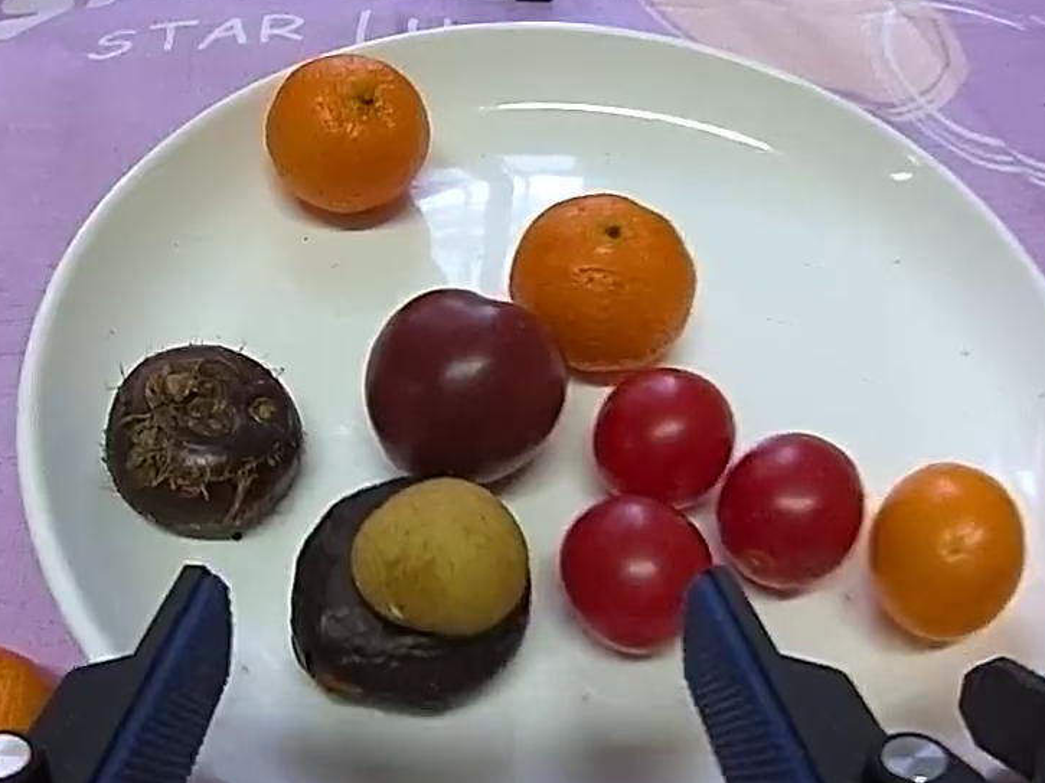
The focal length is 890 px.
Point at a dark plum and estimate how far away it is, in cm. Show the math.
Pixel: (461, 384)
Endpoints: (364, 378), (566, 392)
Apparent span = sqrt((566 - 364)^2 + (392 - 378)^2) = 202 px
True span ≈ 4.1 cm
Depth = focal length * true span / apparent span = 890 * 4.1 / 202 = 18.1 cm
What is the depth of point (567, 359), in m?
0.21
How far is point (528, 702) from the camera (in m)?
0.16
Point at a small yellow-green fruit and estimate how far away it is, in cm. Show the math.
Pixel: (438, 555)
Endpoints: (350, 558), (528, 558)
Apparent span = 528 - 350 = 178 px
True span ≈ 2.8 cm
Depth = focal length * true span / apparent span = 890 * 2.8 / 178 = 14.0 cm
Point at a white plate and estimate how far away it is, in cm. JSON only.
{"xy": [973, 221], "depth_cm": 22.1}
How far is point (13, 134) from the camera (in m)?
0.28
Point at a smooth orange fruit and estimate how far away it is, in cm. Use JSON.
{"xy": [946, 551], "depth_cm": 14.6}
